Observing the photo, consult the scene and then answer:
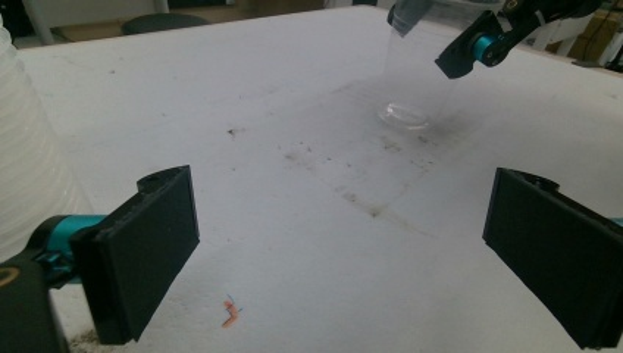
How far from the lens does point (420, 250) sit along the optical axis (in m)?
0.16

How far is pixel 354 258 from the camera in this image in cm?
15.6

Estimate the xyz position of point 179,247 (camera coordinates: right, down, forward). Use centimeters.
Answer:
(-3.5, 1.9, 8.3)

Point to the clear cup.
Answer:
[412, 84]

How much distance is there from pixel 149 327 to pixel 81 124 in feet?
0.56

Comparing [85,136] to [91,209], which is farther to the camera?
[85,136]

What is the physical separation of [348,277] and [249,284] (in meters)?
0.04

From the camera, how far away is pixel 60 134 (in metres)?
0.21

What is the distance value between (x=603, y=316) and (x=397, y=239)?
109mm

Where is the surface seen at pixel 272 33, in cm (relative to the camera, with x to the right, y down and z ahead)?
(-5.4, -19.8, 43.8)

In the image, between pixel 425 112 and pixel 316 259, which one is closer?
pixel 316 259

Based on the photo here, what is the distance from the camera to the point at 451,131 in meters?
0.27

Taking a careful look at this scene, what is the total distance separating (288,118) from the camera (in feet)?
0.84

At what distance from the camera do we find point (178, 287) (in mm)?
134

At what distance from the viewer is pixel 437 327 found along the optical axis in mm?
133

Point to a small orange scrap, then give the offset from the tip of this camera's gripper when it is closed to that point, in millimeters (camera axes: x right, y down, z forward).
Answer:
(231,311), offset (-42, 47, 16)

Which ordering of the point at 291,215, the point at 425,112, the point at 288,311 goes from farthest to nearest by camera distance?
the point at 425,112, the point at 291,215, the point at 288,311

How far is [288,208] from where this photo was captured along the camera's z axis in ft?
0.58

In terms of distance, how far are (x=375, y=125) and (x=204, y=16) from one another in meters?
2.71
